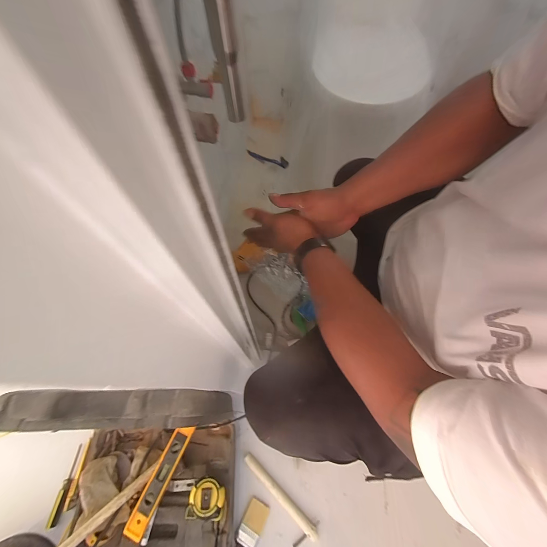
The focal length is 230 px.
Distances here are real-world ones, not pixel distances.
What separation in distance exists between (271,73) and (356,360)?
133.6 centimetres

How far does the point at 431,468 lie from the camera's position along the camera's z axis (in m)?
0.17

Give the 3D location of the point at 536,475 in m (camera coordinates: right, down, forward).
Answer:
(0.134, 0.103, 0.118)

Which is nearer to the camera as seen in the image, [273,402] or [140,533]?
[273,402]

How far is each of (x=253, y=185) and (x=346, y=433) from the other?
995mm

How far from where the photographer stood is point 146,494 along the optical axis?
500 mm

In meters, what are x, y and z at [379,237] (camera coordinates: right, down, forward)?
(0.274, -0.094, 0.600)

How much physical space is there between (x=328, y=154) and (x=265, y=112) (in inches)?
28.55

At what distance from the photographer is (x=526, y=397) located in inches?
5.70

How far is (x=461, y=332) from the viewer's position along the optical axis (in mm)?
211

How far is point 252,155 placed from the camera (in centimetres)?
113.5

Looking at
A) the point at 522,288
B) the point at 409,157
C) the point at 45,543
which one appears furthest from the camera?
the point at 45,543

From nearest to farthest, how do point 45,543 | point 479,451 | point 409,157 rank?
point 479,451
point 409,157
point 45,543

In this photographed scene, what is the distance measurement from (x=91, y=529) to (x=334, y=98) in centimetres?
115.3

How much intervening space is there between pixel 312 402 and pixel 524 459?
0.23 metres

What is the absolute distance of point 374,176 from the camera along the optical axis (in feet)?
1.09

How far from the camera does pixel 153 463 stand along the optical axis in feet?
1.79

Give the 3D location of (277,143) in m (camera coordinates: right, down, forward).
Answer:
(0.021, -0.712, 1.265)

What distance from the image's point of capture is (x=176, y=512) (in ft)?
1.67

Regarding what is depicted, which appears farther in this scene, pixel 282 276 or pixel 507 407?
pixel 282 276

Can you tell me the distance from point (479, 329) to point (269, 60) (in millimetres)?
1312

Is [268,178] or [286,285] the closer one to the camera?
[286,285]

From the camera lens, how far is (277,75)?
109.9 centimetres
